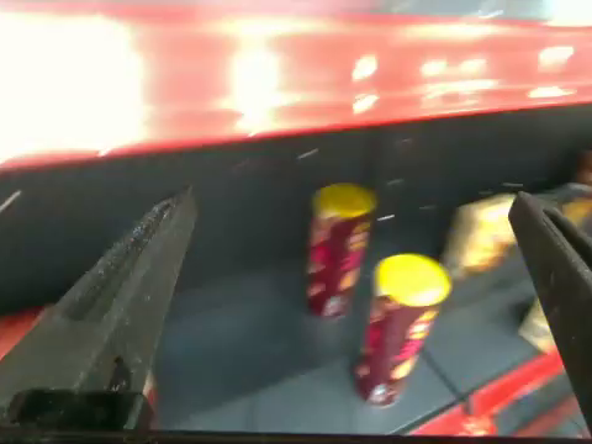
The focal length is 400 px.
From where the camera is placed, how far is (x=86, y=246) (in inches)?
19.57

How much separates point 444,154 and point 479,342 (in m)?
0.314

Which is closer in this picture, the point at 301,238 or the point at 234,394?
the point at 234,394

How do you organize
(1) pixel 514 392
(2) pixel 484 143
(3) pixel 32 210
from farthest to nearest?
(2) pixel 484 143 → (1) pixel 514 392 → (3) pixel 32 210

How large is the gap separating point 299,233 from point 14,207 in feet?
1.179

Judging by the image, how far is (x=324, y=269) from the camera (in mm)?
593

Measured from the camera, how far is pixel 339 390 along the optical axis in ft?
1.763

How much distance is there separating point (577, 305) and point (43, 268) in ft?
1.771

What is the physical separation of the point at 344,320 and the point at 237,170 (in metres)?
0.287

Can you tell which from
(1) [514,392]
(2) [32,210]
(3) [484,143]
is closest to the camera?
(2) [32,210]

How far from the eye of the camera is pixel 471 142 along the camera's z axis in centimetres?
69.2

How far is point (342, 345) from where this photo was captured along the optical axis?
593 mm

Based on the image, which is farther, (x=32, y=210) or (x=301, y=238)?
(x=301, y=238)

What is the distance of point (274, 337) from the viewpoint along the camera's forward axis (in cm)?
59.8

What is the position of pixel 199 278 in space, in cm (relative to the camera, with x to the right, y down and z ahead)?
(-13.8, 8.2, 59.9)

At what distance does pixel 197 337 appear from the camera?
0.585 metres

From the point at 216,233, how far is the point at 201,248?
0.029 meters

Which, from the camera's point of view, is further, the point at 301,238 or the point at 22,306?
the point at 301,238

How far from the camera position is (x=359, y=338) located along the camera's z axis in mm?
601

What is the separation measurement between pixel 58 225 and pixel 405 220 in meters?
0.532

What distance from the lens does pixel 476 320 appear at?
25.75 inches

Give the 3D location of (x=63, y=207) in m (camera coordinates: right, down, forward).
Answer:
(-0.254, -0.016, 0.461)

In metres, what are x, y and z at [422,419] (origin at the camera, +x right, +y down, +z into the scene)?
(0.167, 0.259, 0.513)
